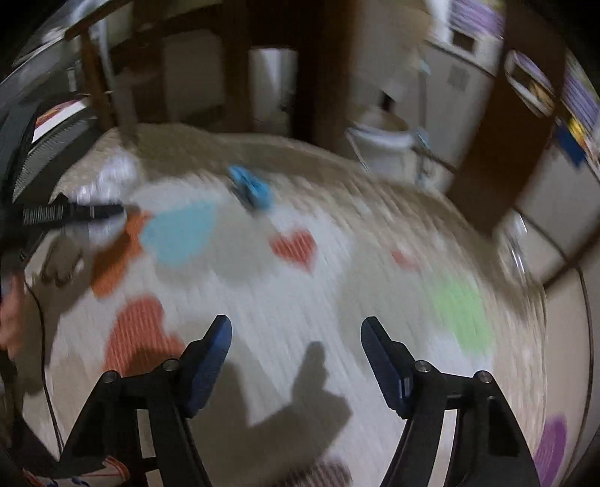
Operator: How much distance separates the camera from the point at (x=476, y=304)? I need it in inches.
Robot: 7.4 in
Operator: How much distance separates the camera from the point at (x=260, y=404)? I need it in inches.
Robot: 5.3 in
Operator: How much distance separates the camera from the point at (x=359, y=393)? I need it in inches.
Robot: 5.6 in
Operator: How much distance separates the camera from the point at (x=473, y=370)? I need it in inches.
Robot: 5.7 in
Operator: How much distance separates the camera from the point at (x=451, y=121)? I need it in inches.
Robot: 36.0 in
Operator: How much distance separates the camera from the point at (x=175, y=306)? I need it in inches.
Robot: 6.7 in
